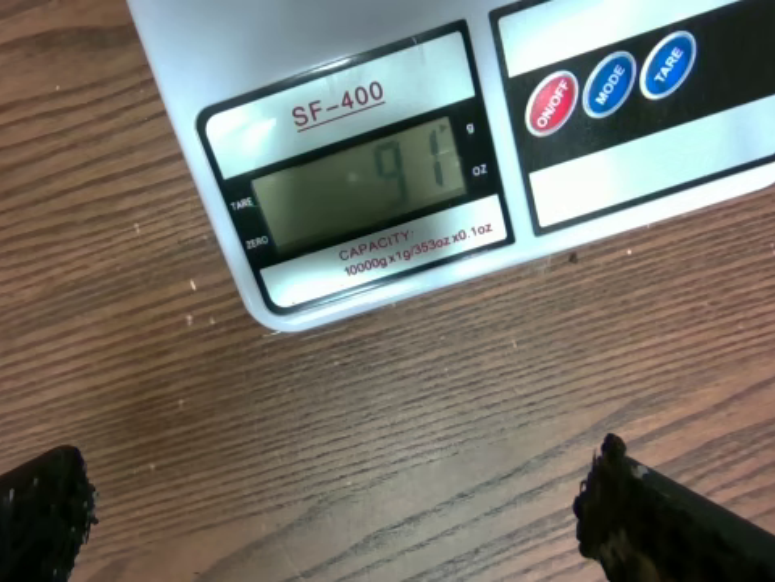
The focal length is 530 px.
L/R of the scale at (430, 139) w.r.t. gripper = Right.
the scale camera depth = 130 mm.
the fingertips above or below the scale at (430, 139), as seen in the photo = Below.
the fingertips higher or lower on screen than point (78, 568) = Higher.
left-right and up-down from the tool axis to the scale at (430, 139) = Right 21 mm; up 49 mm.
